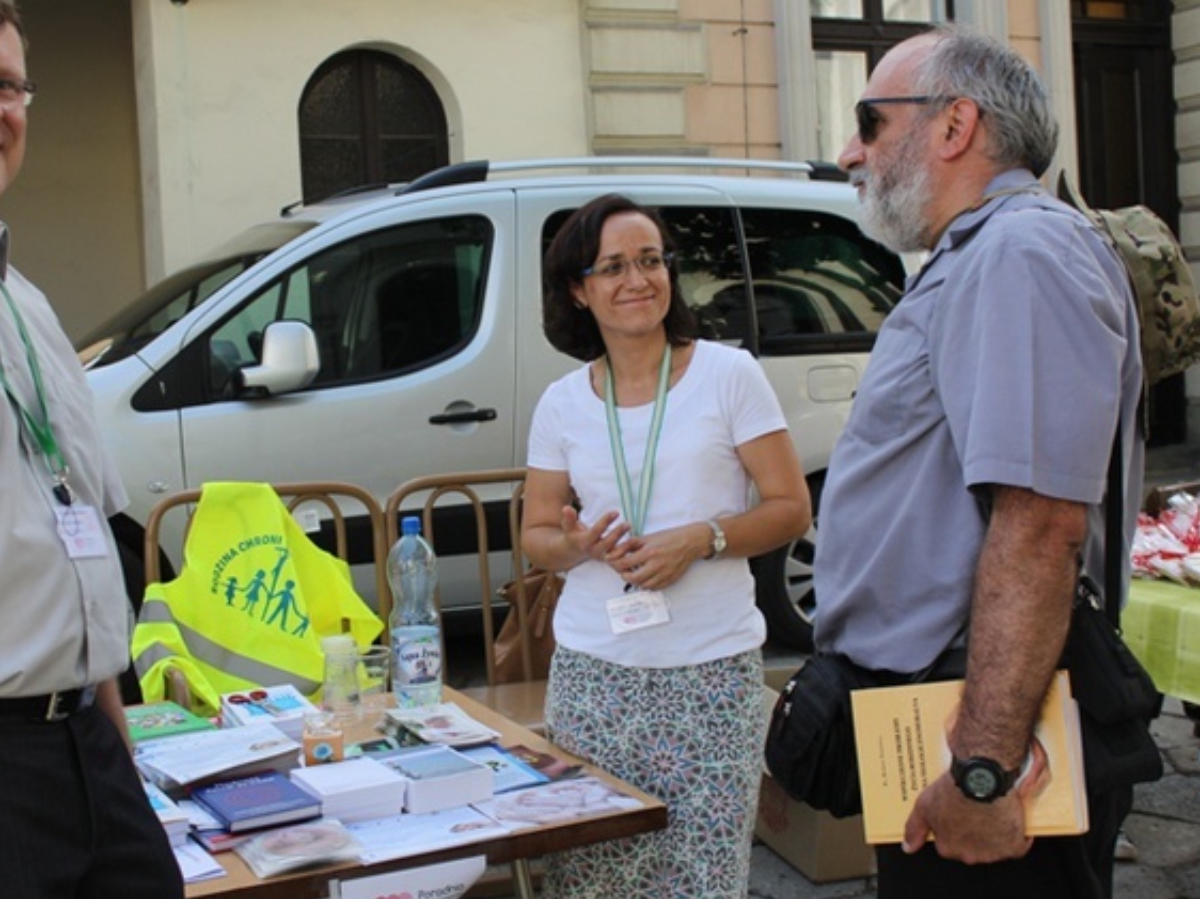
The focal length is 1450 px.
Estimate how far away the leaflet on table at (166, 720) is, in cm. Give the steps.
Edge pixels: (130, 735), (213, 720)
Real span ≈ 16.5 cm
Apparent span = sqrt((213 - 130)^2 + (735 - 720)^2) = 84 px
Distance from the camera = focal length * real span / apparent span = 1450 * 16.5 / 84 = 284.8 cm
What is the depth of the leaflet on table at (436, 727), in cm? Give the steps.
Edge pixels: (385, 711), (499, 737)
Real span ≈ 22.6 cm
Apparent span = sqrt((499 - 385)^2 + (737 - 711)^2) = 117 px
Distance from the camera = focal length * real span / apparent span = 1450 * 22.6 / 117 = 280.1 cm
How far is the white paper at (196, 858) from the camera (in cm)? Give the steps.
Edge pixels: (188, 838), (204, 881)
Real span ≈ 6.8 cm
Apparent span = sqrt((204 - 188)^2 + (881 - 838)^2) = 46 px
Distance from the camera = focal length * real span / apparent span = 1450 * 6.8 / 46 = 214.3 cm
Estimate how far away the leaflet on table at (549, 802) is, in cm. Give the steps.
Edge pixels: (475, 807), (643, 804)
Real span ≈ 28.0 cm
Apparent span = sqrt((643 - 475)^2 + (807 - 804)^2) = 168 px
Distance from the camera = focal length * real span / apparent span = 1450 * 28.0 / 168 = 241.7 cm
